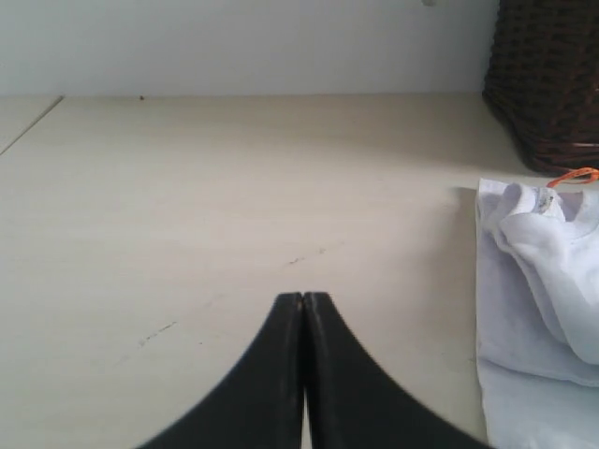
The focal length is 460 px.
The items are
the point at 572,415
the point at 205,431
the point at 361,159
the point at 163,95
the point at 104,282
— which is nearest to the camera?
the point at 205,431

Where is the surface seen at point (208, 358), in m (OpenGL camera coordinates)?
(-0.060, -0.104, -0.310)

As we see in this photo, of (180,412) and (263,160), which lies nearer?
(180,412)

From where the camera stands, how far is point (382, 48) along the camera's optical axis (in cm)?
63.2

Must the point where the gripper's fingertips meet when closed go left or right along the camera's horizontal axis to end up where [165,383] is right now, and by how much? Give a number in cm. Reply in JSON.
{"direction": "left", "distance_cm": 8.6}

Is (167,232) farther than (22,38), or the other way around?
(22,38)

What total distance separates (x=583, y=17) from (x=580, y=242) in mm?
187

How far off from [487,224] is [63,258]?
365 millimetres

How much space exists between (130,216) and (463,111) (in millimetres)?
435

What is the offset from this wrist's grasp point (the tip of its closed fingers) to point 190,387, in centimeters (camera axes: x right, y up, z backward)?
(-6.9, -8.4, -17.3)

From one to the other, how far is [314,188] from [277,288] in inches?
5.69

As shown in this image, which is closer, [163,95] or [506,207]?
[506,207]

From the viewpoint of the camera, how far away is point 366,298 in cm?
34.8

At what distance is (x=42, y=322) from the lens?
1.115ft

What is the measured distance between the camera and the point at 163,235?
1.374 feet

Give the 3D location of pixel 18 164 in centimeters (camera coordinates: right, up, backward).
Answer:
(-31.8, 4.5, -53.0)

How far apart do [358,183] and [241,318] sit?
204 millimetres

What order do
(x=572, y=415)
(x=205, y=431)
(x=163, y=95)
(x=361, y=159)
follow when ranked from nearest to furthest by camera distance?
(x=205, y=431), (x=572, y=415), (x=361, y=159), (x=163, y=95)

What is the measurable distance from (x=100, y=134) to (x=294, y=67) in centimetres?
27.4

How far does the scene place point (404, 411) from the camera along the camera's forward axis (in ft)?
0.219

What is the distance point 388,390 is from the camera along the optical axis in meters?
0.073

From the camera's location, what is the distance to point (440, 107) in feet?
2.054

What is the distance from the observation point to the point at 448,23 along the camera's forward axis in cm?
60.9

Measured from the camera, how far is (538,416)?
26.5 cm

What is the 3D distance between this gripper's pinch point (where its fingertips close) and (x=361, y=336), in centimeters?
21.3

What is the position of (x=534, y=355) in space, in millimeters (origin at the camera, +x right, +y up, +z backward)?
(150, -97, -295)

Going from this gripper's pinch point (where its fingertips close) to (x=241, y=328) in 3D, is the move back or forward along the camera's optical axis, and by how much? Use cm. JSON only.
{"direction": "forward", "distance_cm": 21.0}
